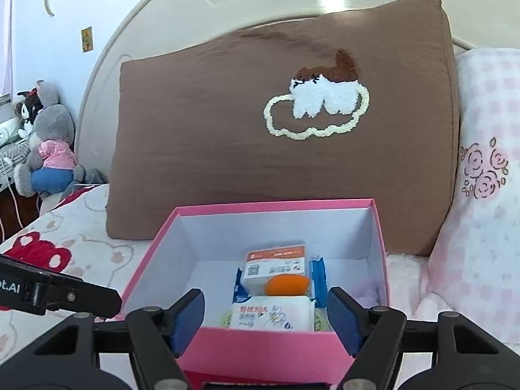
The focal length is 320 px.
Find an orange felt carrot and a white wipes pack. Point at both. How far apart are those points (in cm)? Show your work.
Orange felt carrot: pixel (287, 285), depth ≈ 35.9 cm
White wipes pack: pixel (268, 313), depth ≈ 29.7 cm
Offset across the image ≈ 2.7 cm
Depth offset = 35.9 - 29.7 = 6.2 cm
Distance = √(offset across the image² + depth offset²) = √(2.7² + 6.2²) = 6.8 cm
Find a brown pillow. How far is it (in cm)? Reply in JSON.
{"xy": [281, 132], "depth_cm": 41.9}
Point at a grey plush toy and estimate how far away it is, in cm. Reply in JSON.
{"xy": [48, 145], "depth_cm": 91.5}
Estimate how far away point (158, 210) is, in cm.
53.1
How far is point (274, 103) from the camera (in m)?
0.419
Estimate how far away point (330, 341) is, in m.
0.254
